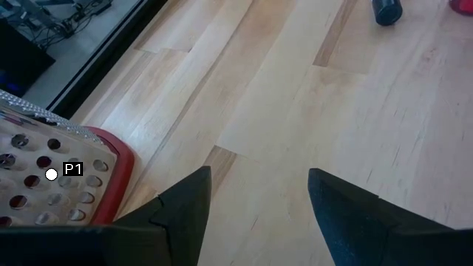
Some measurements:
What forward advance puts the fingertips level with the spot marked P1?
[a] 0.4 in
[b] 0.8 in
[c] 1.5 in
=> c
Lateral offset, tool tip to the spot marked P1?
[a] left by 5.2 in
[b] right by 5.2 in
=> a
